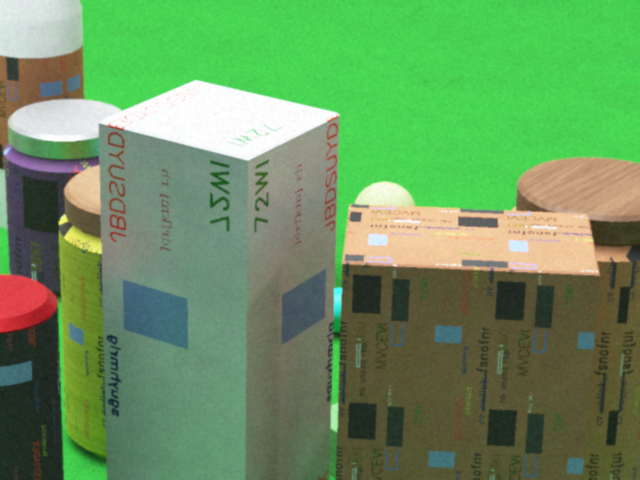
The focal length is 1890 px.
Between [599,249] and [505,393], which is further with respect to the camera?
[599,249]

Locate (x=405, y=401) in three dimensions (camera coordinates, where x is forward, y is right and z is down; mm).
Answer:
(740, 34, 63)

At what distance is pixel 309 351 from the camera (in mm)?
805

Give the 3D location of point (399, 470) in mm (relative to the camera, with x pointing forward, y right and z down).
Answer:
(752, 32, 92)

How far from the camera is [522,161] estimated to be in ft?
4.357

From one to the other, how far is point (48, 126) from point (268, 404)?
0.345 metres

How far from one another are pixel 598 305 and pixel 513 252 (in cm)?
13.3

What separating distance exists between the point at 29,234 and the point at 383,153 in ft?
1.096

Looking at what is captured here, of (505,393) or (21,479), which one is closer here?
(505,393)

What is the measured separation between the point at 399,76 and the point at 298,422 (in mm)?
725

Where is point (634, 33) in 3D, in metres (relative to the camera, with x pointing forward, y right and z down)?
(1.628, 0.271, -0.178)

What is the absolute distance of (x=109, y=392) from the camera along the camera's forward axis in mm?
811

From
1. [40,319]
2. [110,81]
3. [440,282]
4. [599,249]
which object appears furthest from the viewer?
[110,81]

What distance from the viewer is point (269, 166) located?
743 millimetres

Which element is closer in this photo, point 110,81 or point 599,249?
point 599,249

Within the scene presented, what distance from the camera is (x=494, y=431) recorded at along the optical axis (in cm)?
74.3

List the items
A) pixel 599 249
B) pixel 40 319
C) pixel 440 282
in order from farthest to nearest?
pixel 599 249
pixel 40 319
pixel 440 282

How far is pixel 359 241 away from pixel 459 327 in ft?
0.170

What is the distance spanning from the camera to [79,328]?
900mm

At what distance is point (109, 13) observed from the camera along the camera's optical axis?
1648 mm

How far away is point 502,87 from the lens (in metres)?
1.481

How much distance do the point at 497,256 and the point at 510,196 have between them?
0.542 metres

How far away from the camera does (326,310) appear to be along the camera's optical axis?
809 mm
